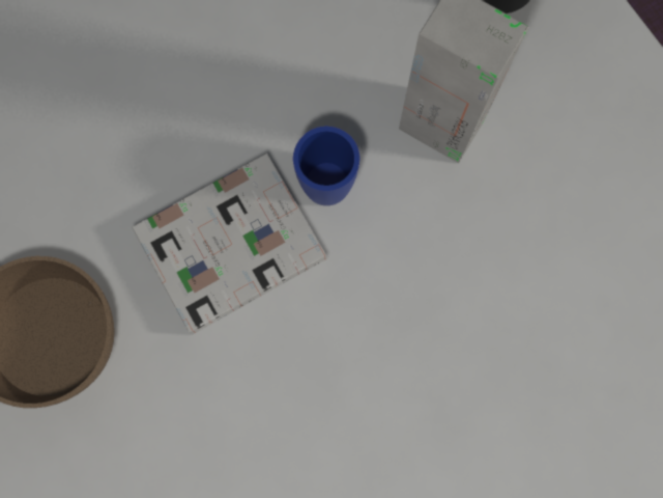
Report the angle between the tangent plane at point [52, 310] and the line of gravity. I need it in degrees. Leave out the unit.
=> 90
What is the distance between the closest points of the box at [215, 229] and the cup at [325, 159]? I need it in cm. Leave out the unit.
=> 1.0
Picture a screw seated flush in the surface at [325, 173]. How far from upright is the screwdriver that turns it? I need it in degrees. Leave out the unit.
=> 0
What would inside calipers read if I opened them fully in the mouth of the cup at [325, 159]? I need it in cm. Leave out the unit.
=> 4.1
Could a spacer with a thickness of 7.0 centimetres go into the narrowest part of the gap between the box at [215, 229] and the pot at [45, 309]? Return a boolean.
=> false
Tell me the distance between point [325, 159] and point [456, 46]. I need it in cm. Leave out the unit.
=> 19.5
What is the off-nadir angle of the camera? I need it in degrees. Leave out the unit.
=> 11
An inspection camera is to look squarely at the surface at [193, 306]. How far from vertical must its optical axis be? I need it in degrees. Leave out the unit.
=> 0
